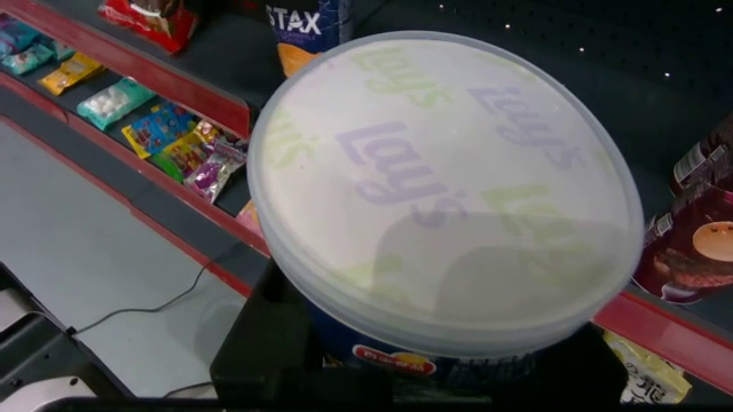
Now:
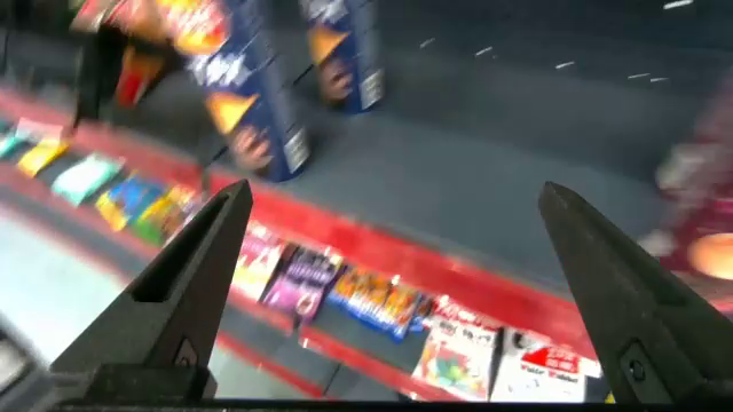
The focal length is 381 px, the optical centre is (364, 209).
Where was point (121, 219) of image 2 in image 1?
[144, 150]
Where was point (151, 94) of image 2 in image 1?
[203, 33]
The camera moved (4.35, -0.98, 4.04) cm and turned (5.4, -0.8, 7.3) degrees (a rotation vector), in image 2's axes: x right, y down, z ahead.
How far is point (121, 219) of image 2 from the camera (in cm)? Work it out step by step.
Match in image 1: (144, 150)
Lens distortion: small
Without the rotation = (144, 150) rotated by (-5.4, 0.8, -7.3) degrees = (149, 214)
Shift in x = 149 - 121 = 28 px
Pixels from centre = 149 - 364 = -215 px
Depth = (focal length * move right - pixels from centre * move ahead) / shift = (381 * 4.35 - (-215) * 4.04) / 28 = (1657.35 - (-868.6)) / 28 = 2525.95 / 28 = 90.2 cm
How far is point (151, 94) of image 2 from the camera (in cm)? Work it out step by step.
Match in image 1: (203, 33)
Lens distortion: small
Without the rotation = (203, 33) rotated by (-5.4, 0.8, -7.3) degrees = (197, 96)
Shift in x = 197 - 151 = 46 px
Pixels from centre = 197 - 364 = -167 px
Depth = (focal length * move right - pixels from centre * move ahead) / shift = (381 * 4.35 - (-167) * 4.04) / 46 = (1657.35 - (-674.68)) / 46 = 2332.03 / 46 = 50.7 cm
